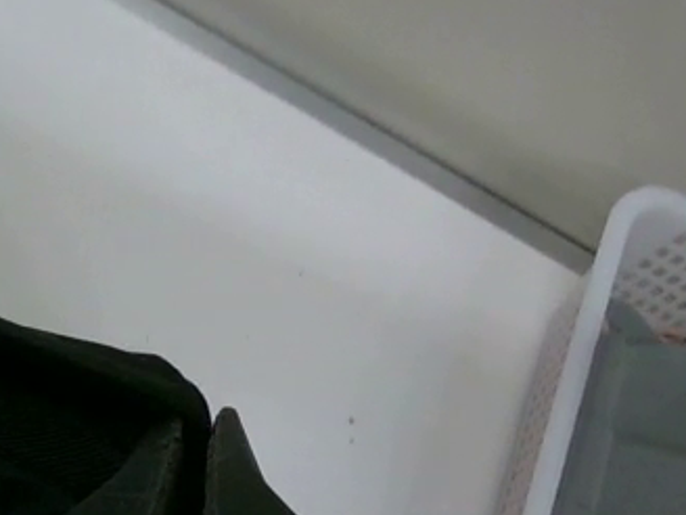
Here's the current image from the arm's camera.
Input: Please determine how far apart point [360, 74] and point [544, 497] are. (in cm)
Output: 29.3 cm
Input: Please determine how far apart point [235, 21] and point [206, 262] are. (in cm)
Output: 17.0 cm
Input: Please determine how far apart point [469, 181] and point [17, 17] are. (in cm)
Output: 31.7 cm
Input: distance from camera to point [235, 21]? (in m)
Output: 0.549 m
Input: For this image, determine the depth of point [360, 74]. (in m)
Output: 0.554 m
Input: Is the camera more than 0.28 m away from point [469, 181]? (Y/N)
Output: Y
